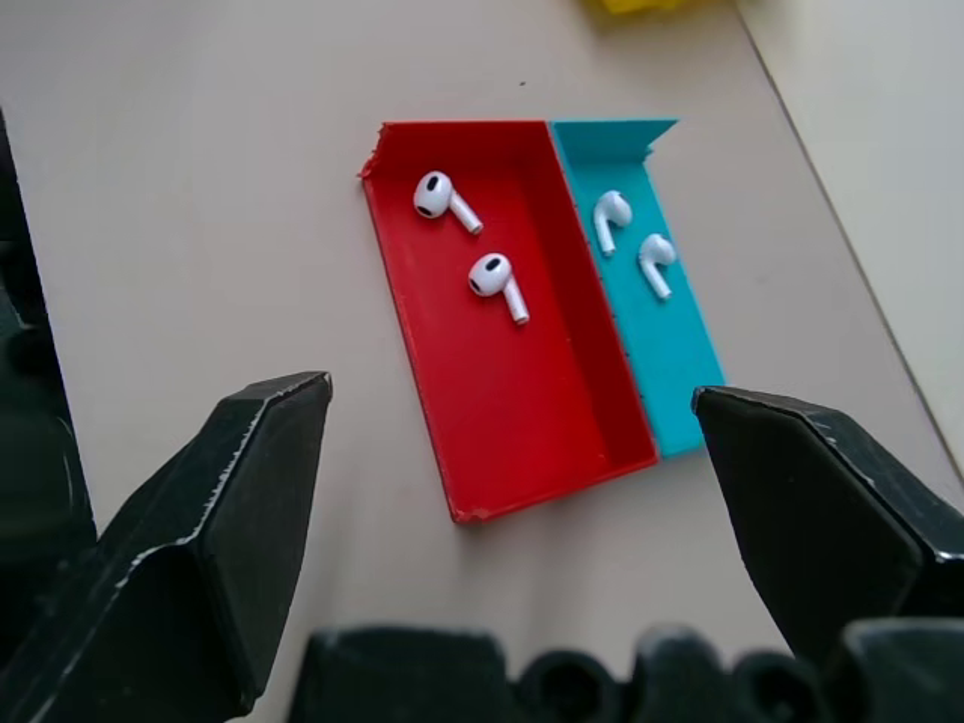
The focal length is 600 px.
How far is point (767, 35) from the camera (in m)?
0.38
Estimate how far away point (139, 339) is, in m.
0.20
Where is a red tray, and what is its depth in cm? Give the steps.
Position in the image: (533, 413)
Endpoints: (402, 331), (597, 278)
Size in the image = sqrt((597 - 402)^2 + (331 - 278)^2) = 202 px
Real size ≈ 7.9 cm
Distance = focal length * real size / size in the image = 600 * 7.9 / 202 = 23.5 cm
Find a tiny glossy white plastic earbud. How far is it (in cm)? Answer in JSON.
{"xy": [490, 277], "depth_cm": 23.4}
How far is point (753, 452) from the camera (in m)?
0.09
